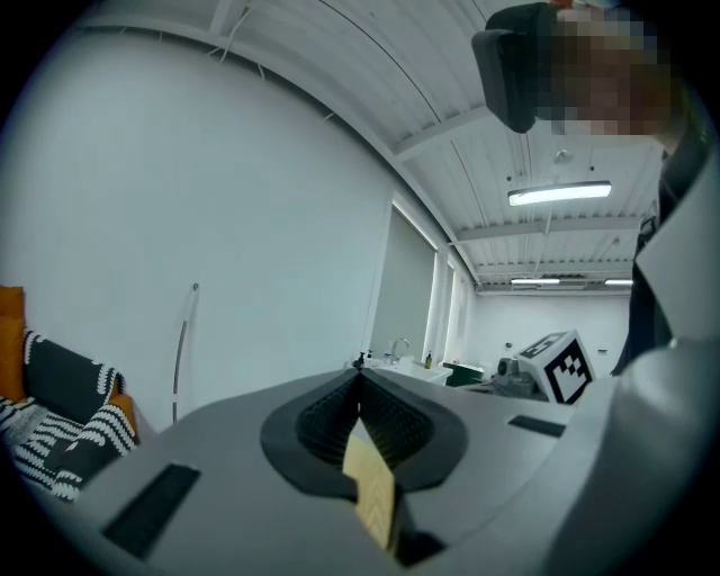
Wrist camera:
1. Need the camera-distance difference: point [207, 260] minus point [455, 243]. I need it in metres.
-1.95
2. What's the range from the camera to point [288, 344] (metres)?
0.89
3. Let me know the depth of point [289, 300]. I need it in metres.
0.90
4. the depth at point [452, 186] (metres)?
1.72
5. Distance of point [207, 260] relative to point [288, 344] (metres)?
0.60
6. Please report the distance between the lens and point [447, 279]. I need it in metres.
2.79
